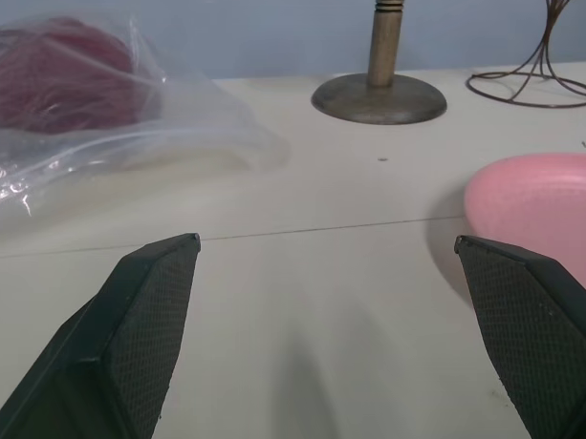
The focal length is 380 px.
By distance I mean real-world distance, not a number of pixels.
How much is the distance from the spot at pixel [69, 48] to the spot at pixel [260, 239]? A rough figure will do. The spot at pixel [69, 48] and the spot at pixel [260, 239] are 0.20m apart.
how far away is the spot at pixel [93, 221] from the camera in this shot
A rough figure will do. The spot at pixel [93, 221] appears at a camera distance of 0.26m.
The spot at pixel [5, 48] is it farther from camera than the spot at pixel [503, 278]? yes
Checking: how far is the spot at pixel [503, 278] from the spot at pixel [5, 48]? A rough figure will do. Straight-line distance, the spot at pixel [503, 278] to the spot at pixel [5, 48]: 0.33m.
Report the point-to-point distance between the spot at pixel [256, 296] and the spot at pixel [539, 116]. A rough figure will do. Taking depth into account, the spot at pixel [256, 296] and the spot at pixel [539, 116] are 0.39m apart.
